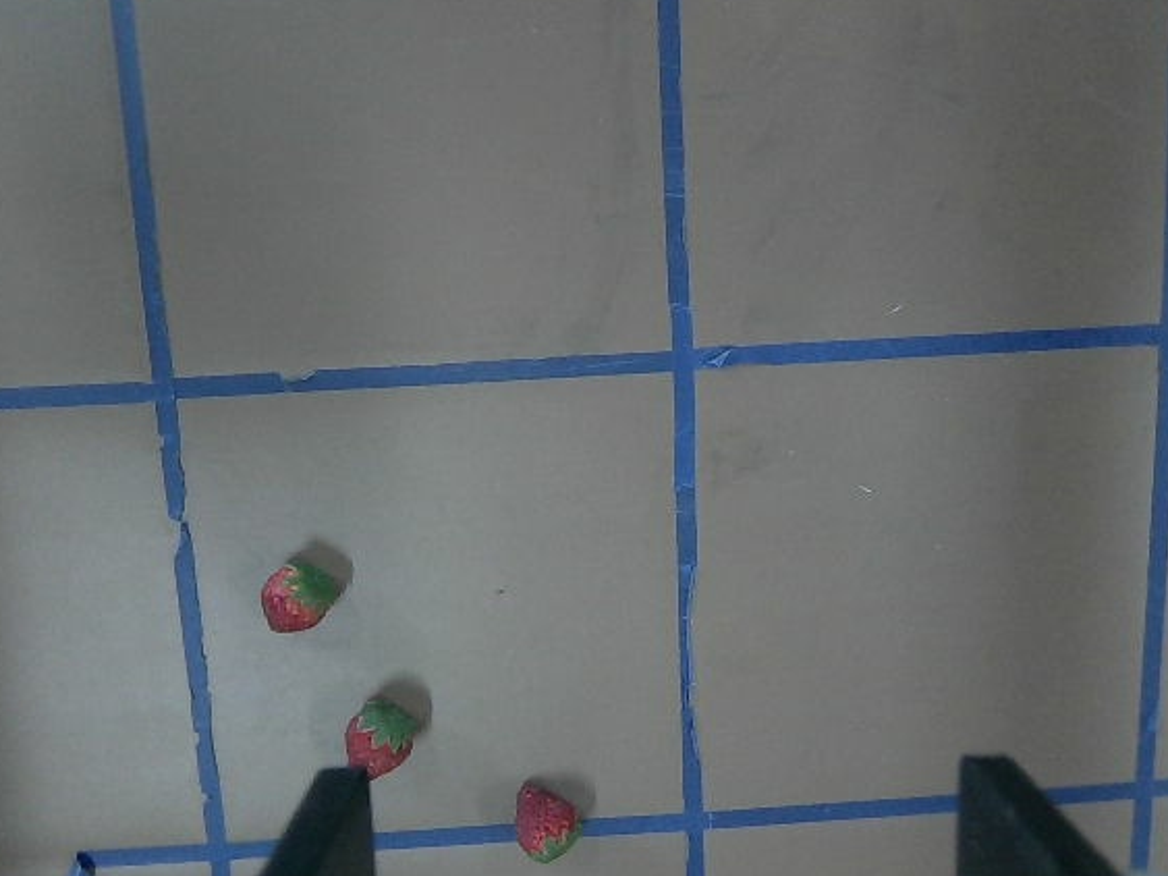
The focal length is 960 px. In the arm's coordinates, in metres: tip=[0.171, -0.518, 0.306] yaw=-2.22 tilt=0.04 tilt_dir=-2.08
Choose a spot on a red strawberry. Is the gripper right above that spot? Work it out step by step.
Red strawberry: at (548, 823)
Where the gripper would land: (592, 495)
Gap right in the picture: about -0.025 m
Gap up in the picture: about -0.156 m
Picture right, in the arm's axes = (cos(yaw), sin(yaw)) = (cos(-2.22), sin(-2.22)) = (-0.605, -0.797)
Picture up, in the arm's axes = (-sin(yaw), cos(yaw)) = (0.797, -0.605)
Move = gap right * picture right + gap up * picture up = -0.025 * (-0.605, -0.797) + (-0.156) * (0.797, -0.605) = (-0.109, 0.114) m
Target = tip + move = (0.171, -0.518) + (-0.109, 0.114) = (0.062, -0.404) m
Distance to move = sqrt((-0.109)^2 + 0.114^2) = 0.158 m
Lined up (within 0.02 m)? 0.158 >= 0.02, so no
